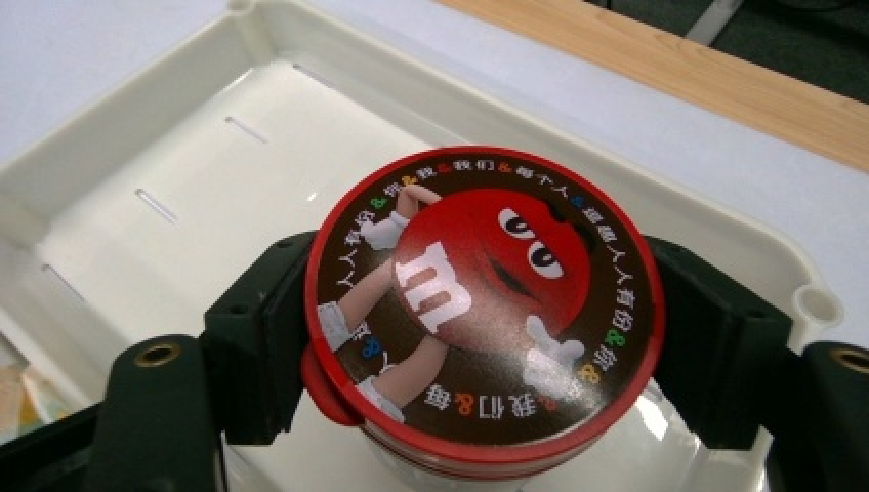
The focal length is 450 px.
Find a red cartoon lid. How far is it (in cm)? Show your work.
Location: (484, 302)
Edge pixels: (384, 168), (583, 444)
Apparent size = sqrt((583 - 384)**2 + (444 - 168)**2) = 340 px
Real size ~ 6.4 cm
Distance = focal length * real size / apparent size = 450 * 6.4 / 340 = 8.5 cm
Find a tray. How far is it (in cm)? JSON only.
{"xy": [205, 165], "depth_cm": 24.3}
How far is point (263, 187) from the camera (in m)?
0.235
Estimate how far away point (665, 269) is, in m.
0.086
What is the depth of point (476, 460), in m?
0.067
